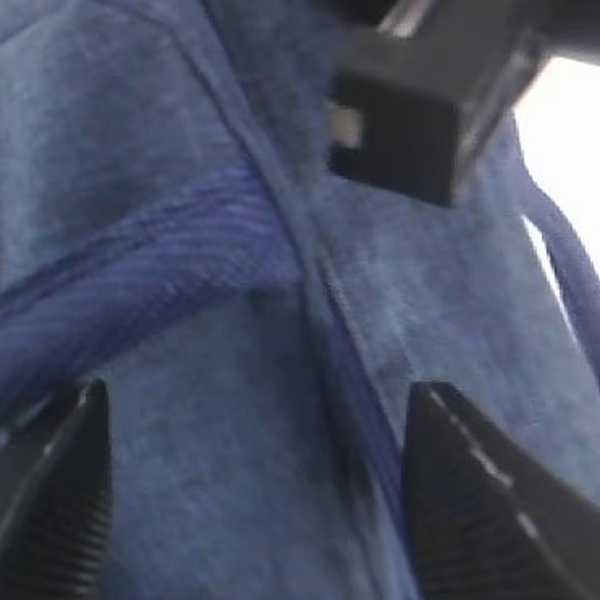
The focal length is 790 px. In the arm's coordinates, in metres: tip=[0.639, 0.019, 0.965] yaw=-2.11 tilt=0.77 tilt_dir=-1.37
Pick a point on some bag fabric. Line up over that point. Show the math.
Bag fabric: at (214, 356)
Spot straight below the gripper: (232, 434)
Gap right in the image ≈ -0.003 m
Gap up in the image ≈ 0.012 m
Image right, in the arm's axes = (cos(yaw), sin(yaw)) = (cos(-2.11), sin(-2.11)) = (-0.513, -0.858)
Image up, in the arm's axes = (-sin(yaw), cos(yaw)) = (0.858, -0.513)
Move = gap right × image right + gap up × image up = -0.003 × (-0.513, -0.858) + 0.012 × (0.858, -0.513) = (0.012, -0.004) m
Target = tip + move = (0.639, 0.019) + (0.012, -0.004) = (0.651, 0.015) m
Distance to move = √(0.012² + (-0.004)²) = 0.013 m
Lined up before moving (within 0.02 m)? 0.013 < 0.02, so yes
